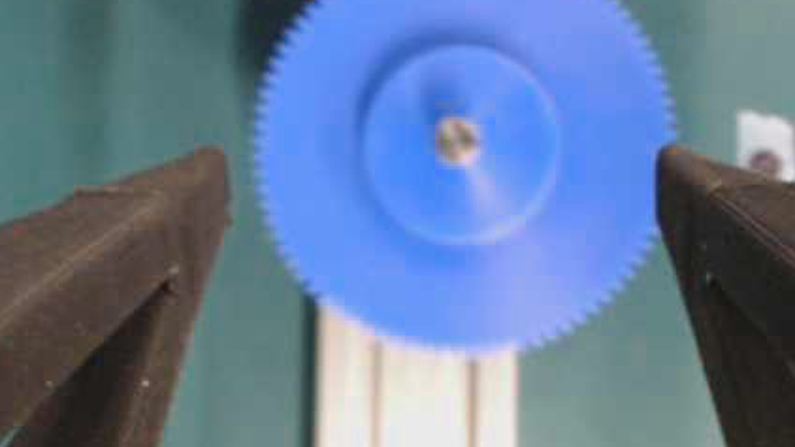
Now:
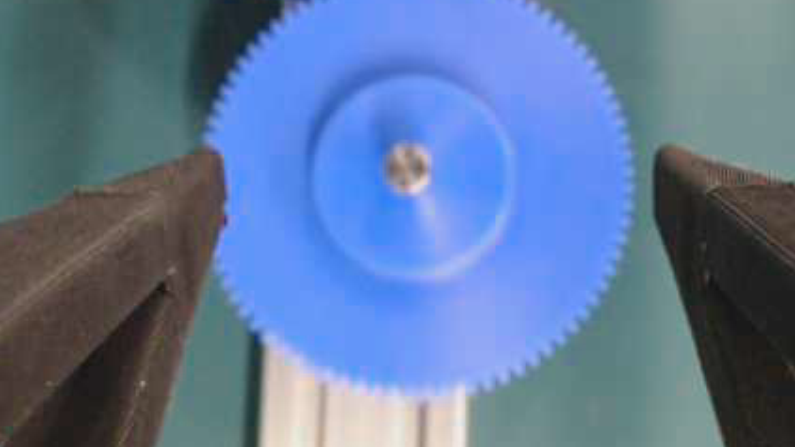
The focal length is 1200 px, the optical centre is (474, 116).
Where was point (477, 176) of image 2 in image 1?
[523, 144]
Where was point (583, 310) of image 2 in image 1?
[626, 269]
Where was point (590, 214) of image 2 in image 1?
[635, 179]
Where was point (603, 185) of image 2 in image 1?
[648, 150]
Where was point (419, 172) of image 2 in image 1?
[467, 144]
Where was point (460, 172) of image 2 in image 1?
[507, 141]
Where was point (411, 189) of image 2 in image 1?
[460, 160]
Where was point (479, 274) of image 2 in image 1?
[527, 239]
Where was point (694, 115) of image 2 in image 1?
[737, 73]
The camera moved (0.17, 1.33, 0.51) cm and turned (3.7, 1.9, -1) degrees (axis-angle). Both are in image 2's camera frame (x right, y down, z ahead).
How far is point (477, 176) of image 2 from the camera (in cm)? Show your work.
Match in image 1: (523, 144)
Lens distortion: small
With the camera's turn undone = (523, 144) rotated by (-3.7, -1.9, 1) degrees = (482, 222)
Parallax in y = 222 - 176 = 46 px
Pixels from centre = 222 - 116 = 106 px
Depth = (focal length · move down - pixels from centre · move ahead) / parallax = (1200 · 1.33 - 106 · 0.51) / 46 = (1596 - 54.06) / 46 = 1541.94 / 46 = 33.5 cm
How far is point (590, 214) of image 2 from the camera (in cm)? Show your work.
Match in image 1: (635, 179)
Lens distortion: small
With the camera's turn undone = (635, 179) rotated by (-3.7, -1.9, 1) degrees = (594, 259)
Parallax in y = 259 - 214 = 45 px
Pixels from centre = 259 - 116 = 143 px
Depth = (focal length · move down - pixels from centre · move ahead) / parallax = (1200 · 1.33 - 143 · 0.51) / 45 = (1596 - 72.93) / 45 = 1523.07 / 45 = 33.8 cm
